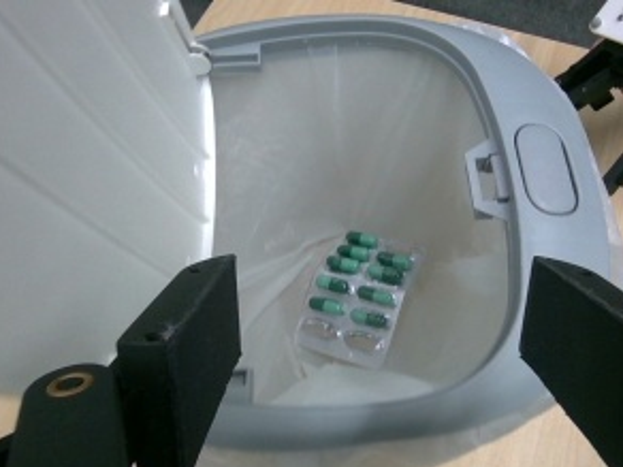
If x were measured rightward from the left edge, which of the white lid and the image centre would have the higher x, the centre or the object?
the centre
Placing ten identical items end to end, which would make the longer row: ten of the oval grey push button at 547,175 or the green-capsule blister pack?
the green-capsule blister pack
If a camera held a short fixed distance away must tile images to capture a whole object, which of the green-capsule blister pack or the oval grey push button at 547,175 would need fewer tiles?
the oval grey push button
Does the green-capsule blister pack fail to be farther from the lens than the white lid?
no
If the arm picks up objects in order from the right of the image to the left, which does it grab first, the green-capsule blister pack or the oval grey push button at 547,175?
the oval grey push button
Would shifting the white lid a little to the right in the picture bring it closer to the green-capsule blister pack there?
yes
